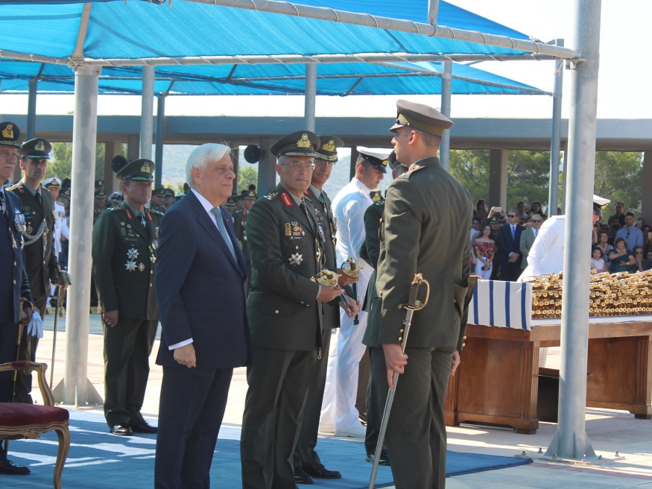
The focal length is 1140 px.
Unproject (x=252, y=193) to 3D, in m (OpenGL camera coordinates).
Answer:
(-1.47, 1.03, -22.97)

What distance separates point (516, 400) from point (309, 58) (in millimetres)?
3060

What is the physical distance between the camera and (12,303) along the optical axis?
6491mm

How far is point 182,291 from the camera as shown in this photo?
5405 millimetres

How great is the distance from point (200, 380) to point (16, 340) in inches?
67.4

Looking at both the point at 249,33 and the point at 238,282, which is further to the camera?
the point at 249,33

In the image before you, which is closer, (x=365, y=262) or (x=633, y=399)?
(x=365, y=262)

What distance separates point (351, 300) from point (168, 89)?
15.0m

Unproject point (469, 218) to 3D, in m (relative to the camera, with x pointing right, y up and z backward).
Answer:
(0.70, 0.13, -5.58)

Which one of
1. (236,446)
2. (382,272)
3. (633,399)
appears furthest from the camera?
(633,399)

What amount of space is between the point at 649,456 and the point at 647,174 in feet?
71.3

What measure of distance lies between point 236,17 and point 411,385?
14.4 ft

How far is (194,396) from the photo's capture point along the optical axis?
5.39 metres

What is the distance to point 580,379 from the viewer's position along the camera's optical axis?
25.2 ft

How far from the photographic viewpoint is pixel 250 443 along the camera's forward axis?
230 inches

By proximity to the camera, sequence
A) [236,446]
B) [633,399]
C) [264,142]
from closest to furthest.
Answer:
1. [236,446]
2. [633,399]
3. [264,142]

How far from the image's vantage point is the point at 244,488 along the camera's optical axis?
19.2 ft

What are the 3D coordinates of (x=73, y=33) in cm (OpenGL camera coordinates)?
(-201, 168, -906)

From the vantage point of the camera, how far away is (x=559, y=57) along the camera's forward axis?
7.44 m

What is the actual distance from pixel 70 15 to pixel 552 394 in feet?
16.3

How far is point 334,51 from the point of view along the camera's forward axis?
29.7ft

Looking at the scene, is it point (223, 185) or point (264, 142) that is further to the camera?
point (264, 142)

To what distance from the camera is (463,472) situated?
7090mm
